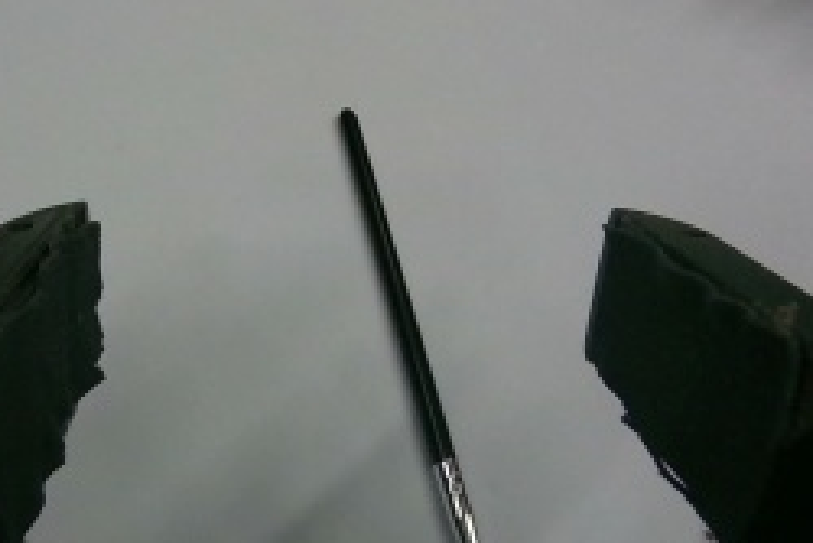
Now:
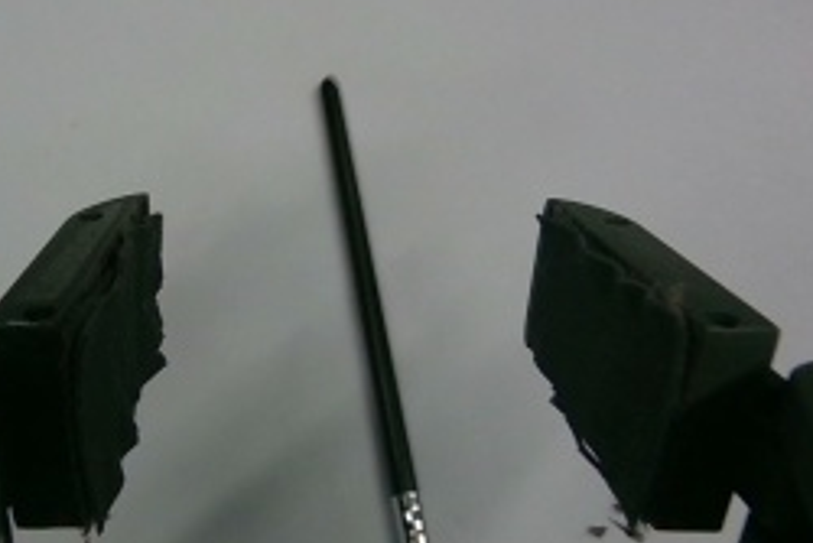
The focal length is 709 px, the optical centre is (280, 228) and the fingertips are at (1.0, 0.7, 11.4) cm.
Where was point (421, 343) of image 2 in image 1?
[455, 352]
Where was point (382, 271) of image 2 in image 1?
[414, 290]
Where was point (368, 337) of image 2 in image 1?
[405, 348]
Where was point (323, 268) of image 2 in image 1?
[357, 284]
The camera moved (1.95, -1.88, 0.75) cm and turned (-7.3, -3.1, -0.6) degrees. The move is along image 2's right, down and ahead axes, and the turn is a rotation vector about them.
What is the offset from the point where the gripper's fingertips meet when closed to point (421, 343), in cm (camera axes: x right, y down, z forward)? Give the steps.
In image 1: (455, 352)
Lens distortion: small
With the camera's turn undone = (455, 352) rotated by (7.3, 3.1, 0.6) degrees = (493, 264)
Shift in y = 264 − 343 = -79 px
Pixels from centre = 264 − 228 = 36 px
Depth = (focal length × move down − pixels from centre × move ahead) / shift = (709 × (-1.88) − 36 × 0.75) / (-79) = (-1332.92 − 27) / (-79) = -1359.92 / (-79) = 17.2 cm
Right of the camera = (x − centre x) × depth / focal length = (421 − 280) × 17.2 / 709 = 3.4 cm
Down from the camera = (y − centre y) × depth / focal length = (343 − 228) × 17.2 / 709 = 2.8 cm
Offset = (right, down, depth) − fingertips = (3.4, 2.8, 17.2) − (1.0, 0.7, 11.4) = (2.4, 2.1, 5.8) cm
Between the fingers? no
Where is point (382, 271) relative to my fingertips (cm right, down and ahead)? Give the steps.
In image 1: (414, 290)
Lens distortion: small
With the camera's turn undone = (414, 290) rotated by (7.3, 3.1, 0.6) degrees = (454, 201)
Shift in x = 454 − 382 = 72 px
Pixels from centre = 454 − 280 = 174 px
Depth = (focal length × move right − pixels from centre × move ahead) / shift = (709 × 1.95 − 174 × 0.75) / 72 = (1382.55 − 130.5) / 72 = 1252.05 / 72 = 17.4 cm
Right of the camera = (x − centre x) × depth / focal length = (382 − 280) × 17.4 / 709 = 2.5 cm
Down from the camera = (y − centre y) × depth / focal length = (271 − 228) × 17.4 / 709 = 1.1 cm
Offset = (right, down, depth) − fingertips = (2.5, 1.1, 17.4) − (1.0, 0.7, 11.4) = (1.5, 0.4, 6.0) cm
Between the fingers? no
